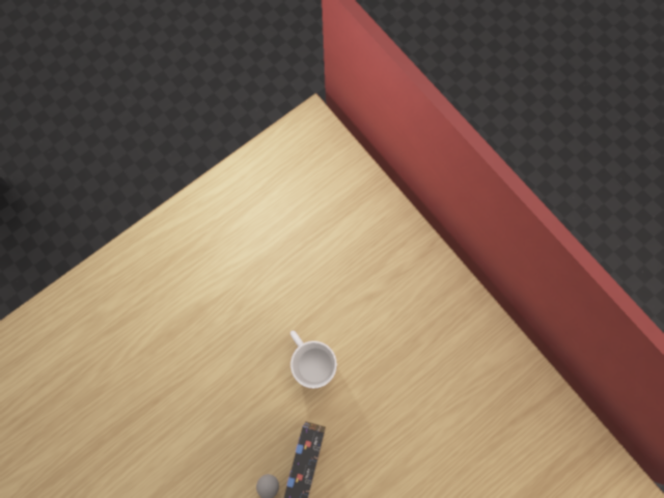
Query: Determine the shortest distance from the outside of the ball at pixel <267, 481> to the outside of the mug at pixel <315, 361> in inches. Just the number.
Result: 7
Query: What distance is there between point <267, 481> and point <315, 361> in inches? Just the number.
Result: 9
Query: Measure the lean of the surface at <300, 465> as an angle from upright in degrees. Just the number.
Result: 90
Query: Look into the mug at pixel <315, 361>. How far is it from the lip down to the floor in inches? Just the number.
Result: 3
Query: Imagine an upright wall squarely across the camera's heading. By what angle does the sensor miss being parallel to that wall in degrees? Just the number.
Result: 77
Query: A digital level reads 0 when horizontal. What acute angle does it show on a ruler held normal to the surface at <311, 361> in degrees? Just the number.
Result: 90
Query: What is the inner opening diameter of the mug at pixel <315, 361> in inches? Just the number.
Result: 3
